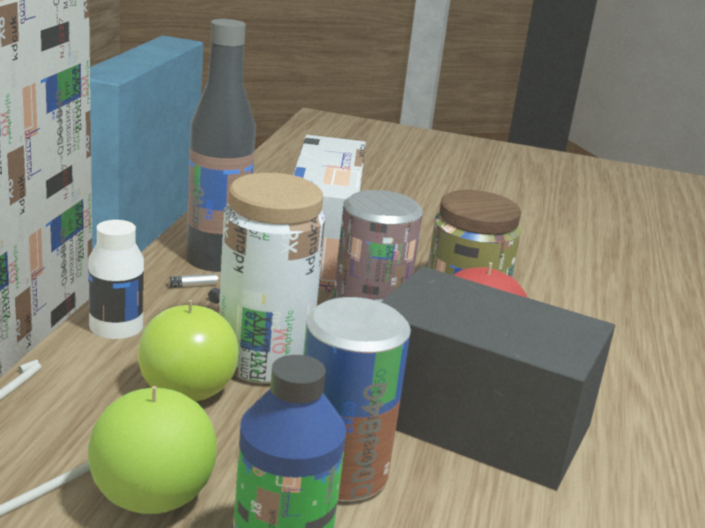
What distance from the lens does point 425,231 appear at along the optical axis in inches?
41.63

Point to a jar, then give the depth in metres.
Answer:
[270, 267], 0.695 metres

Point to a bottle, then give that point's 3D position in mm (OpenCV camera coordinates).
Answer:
(290, 451), at (-34, 103, 520)

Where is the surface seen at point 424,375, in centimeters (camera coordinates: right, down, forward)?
(5.1, 7.9, 67.7)

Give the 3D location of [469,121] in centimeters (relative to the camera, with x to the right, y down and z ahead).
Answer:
(52.9, -64.8, 431.5)

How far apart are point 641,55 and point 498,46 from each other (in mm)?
625

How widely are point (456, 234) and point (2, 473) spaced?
16.64 inches

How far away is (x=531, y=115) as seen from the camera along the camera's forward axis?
10.441 feet

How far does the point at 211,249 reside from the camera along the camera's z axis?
902mm

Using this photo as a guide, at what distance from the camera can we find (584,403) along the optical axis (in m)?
0.663

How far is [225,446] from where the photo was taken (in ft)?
2.191

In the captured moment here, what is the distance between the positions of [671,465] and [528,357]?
0.157m

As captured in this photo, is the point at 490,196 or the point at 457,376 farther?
the point at 490,196

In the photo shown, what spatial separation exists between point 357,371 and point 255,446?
8.6 cm

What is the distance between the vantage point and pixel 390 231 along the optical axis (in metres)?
0.762

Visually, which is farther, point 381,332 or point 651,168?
point 651,168

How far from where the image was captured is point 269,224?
68.6 centimetres

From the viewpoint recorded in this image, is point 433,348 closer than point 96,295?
Yes

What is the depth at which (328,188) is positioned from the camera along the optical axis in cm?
87.4
